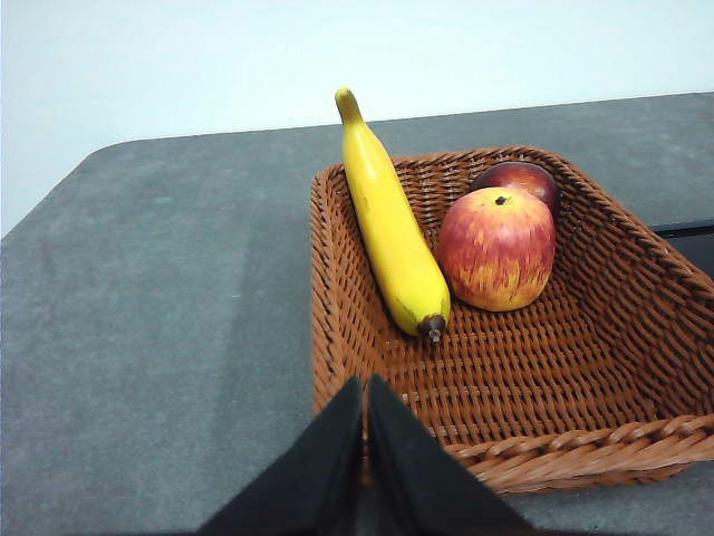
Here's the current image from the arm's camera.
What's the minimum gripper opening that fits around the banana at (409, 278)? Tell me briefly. Close to 0.036 meters.
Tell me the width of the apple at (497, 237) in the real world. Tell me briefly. Best guess: 0.069 meters.
